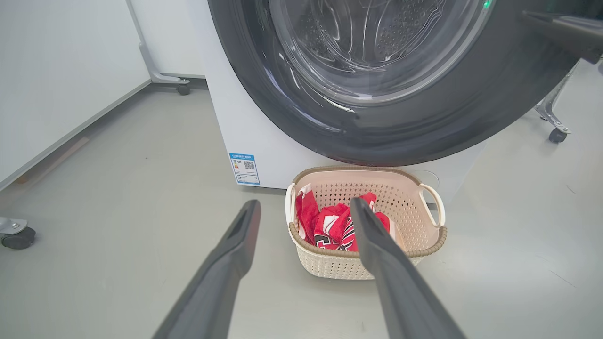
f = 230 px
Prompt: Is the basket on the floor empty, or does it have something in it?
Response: It has some cloth in it.

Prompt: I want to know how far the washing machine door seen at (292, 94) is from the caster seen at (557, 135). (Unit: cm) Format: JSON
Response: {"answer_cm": 107.0}

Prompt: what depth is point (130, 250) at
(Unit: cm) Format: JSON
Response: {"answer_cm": 48.7}

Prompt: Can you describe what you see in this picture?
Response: Your gripper is pointed toward a beige basket of red and white cloth on a grey floor, in front of a white washing machine with a large dark round door.

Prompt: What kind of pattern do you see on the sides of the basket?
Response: The sides are covered in rows of small holes.

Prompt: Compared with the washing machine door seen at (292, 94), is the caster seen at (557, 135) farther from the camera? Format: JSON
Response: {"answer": true}

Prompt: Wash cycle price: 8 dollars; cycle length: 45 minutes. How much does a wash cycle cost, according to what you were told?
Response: A wash cycle costs 8 dollars.

